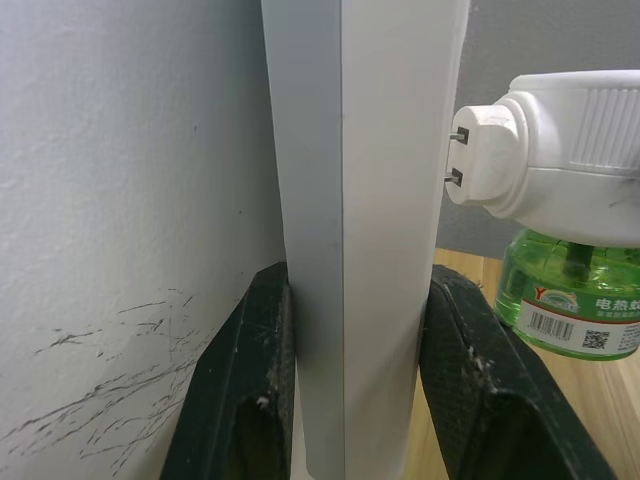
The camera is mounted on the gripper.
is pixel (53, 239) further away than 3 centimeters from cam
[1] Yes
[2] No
1
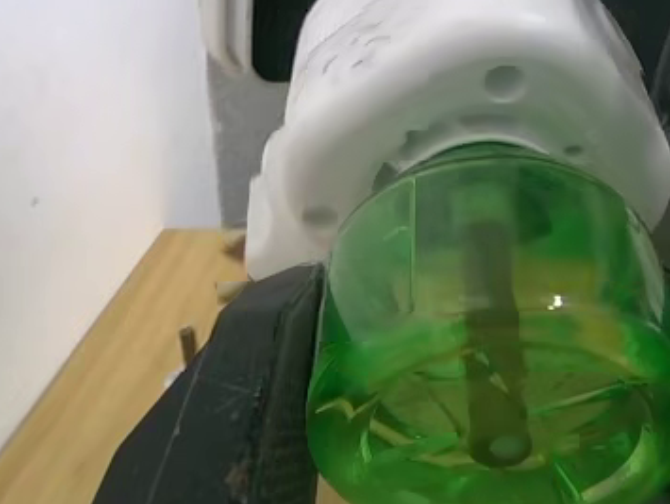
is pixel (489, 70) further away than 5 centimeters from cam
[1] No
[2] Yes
2
